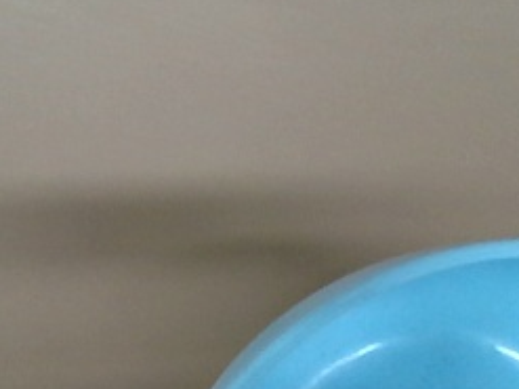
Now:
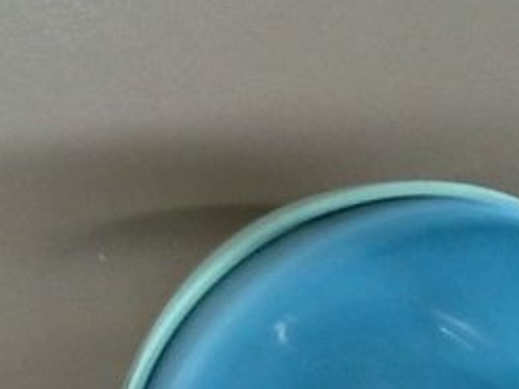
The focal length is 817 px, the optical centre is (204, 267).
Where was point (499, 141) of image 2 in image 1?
out of view
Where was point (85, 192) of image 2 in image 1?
out of view
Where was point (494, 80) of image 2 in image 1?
out of view
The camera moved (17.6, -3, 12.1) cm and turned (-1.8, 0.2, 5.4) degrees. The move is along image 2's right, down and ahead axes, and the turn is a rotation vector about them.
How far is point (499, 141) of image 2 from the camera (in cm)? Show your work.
In image 1: out of view, so can't triangulate
Depth ≈ 23.6 cm
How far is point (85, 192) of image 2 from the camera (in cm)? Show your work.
In image 1: out of view, so can't triangulate
Depth ≈ 22.4 cm
